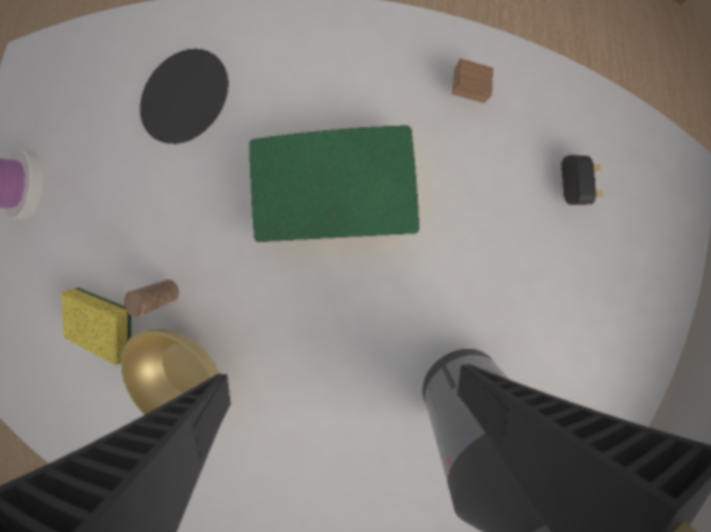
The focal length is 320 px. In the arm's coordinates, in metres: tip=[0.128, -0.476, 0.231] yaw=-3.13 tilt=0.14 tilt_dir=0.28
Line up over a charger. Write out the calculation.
Charger: pixel (580, 179)
Spot straight below the gripper: (356, 304)
Error right in the image: about 0.180 m
Error up in the image: about 0.097 m
Image right, in the arm's axes = (cos(yaw), sin(yaw)) = (cos(-3.13), sin(-3.13)) = (-1.000, -0.012)
Image up, in the arm's axes = (-sin(yaw), cos(yaw)) = (0.012, -1.000)
Move = error right * image right + error up * image up = 0.180 * (-1.000, -0.012) + 0.097 * (0.012, -1.000) = (-0.179, -0.099) m
New position = tip + move = (0.128, -0.476) + (-0.179, -0.099) = (-0.051, -0.575) m
Length of the move = sqrt((-0.179)^2 + (-0.099)^2) = 0.205 m
Lined up before the move (within 0.02 m)? 0.205 >= 0.02, so no
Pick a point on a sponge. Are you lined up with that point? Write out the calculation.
Sponge: pixel (334, 183)
Spot straight below the gripper: (356, 304)
Error right in the image: about -0.013 m
Error up in the image: about 0.089 m
Image right, in the arm's axes = (cos(yaw), sin(yaw)) = (cos(-3.13), sin(-3.13)) = (-1.000, -0.012)
Image up, in the arm's axes = (-sin(yaw), cos(yaw)) = (0.012, -1.000)
Move = error right * image right + error up * image up = -0.013 * (-1.000, -0.012) + 0.089 * (0.012, -1.000) = (0.014, -0.089) m
New position = tip + move = (0.128, -0.476) + (0.014, -0.089) = (0.142, -0.565) m
Length of the move = sqrt(0.014^2 + (-0.089)^2) = 0.090 m
Lined up (within 0.02 m)? 0.090 >= 0.02, so no
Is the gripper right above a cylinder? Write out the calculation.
Cylinder: pixel (151, 297)
Spot straight below the gripper: (356, 304)
Error right in the image: about -0.155 m
Error up in the image: about 0.009 m
Image right, in the arm's axes = (cos(yaw), sin(yaw)) = (cos(-3.13), sin(-3.13)) = (-1.000, -0.012)
Image up, in the arm's axes = (-sin(yaw), cos(yaw)) = (0.012, -1.000)
Move = error right * image right + error up * image up = -0.155 * (-1.000, -0.012) + 0.009 * (0.012, -1.000) = (0.155, -0.007) m
New position = tip + move = (0.128, -0.476) + (0.155, -0.007) = (0.283, -0.483) m
Length of the move = sqrt(0.155^2 + (-0.007)^2) = 0.155 m
Lined up (within 0.02 m)? 0.155 >= 0.02, so no
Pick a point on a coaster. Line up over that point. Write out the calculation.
Coaster: pixel (184, 96)
Spot straight below the gripper: (356, 304)
Error right in the image: about -0.146 m
Error up in the image: about 0.179 m
Image right, in the arm's axes = (cos(yaw), sin(yaw)) = (cos(-3.13), sin(-3.13)) = (-1.000, -0.012)
Image up, in the arm's axes = (-sin(yaw), cos(yaw)) = (0.012, -1.000)
Move = error right * image right + error up * image up = -0.146 * (-1.000, -0.012) + 0.179 * (0.012, -1.000) = (0.148, -0.177) m
New position = tip + move = (0.128, -0.476) + (0.148, -0.177) = (0.276, -0.653) m
Length of the move = sqrt(0.148^2 + (-0.177)^2) = 0.231 m
Lined up before the move (within 0.02 m)? 0.231 >= 0.02, so no
